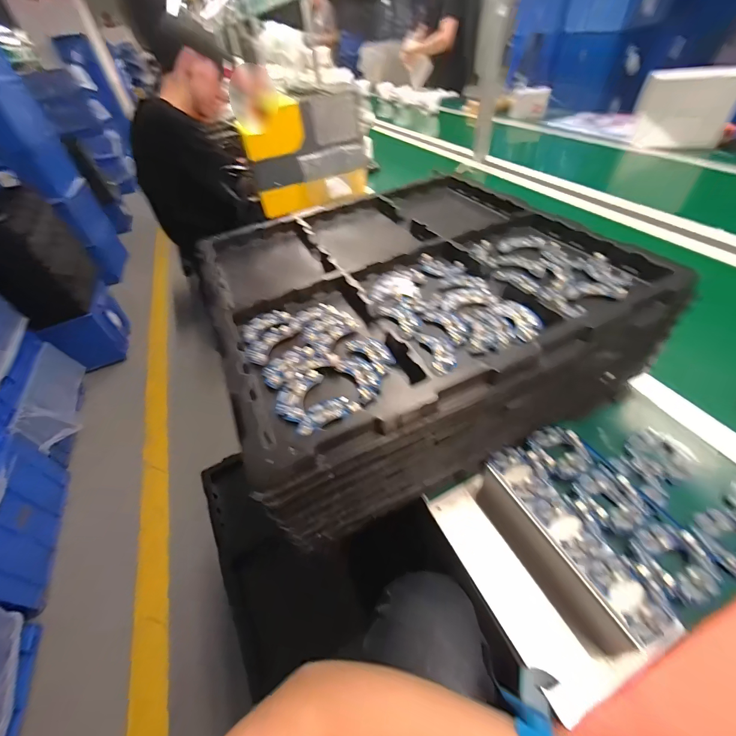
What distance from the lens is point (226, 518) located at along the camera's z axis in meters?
0.801

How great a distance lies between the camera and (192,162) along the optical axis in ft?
4.210

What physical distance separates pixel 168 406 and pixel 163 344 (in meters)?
0.463

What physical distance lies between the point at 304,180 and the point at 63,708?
6.810 feet

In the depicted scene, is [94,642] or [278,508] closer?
[278,508]

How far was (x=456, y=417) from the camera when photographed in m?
0.349

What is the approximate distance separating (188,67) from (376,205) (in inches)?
38.44

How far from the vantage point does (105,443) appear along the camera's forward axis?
174.0 centimetres

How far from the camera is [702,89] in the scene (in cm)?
110.2

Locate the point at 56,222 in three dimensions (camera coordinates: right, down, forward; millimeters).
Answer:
(-1342, -626, 1469)

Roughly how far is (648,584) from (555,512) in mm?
91

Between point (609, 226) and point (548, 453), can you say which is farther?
point (609, 226)

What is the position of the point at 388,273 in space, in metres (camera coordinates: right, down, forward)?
(0.030, -0.137, 0.490)

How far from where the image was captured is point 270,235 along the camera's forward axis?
63.4 centimetres

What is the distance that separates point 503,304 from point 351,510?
0.299m

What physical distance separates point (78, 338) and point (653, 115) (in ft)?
8.399

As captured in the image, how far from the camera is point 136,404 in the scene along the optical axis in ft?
6.282

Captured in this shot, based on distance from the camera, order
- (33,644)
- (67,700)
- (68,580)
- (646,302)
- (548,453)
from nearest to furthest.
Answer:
(646,302) < (548,453) < (33,644) < (67,700) < (68,580)

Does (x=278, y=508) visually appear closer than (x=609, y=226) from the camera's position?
Yes

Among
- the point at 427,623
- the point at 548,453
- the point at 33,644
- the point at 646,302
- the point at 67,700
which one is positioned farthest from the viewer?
the point at 67,700

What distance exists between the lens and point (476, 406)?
1.141 feet

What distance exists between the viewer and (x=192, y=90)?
1.140 metres

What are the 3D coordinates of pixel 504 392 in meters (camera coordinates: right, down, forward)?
(0.142, 0.026, 0.354)
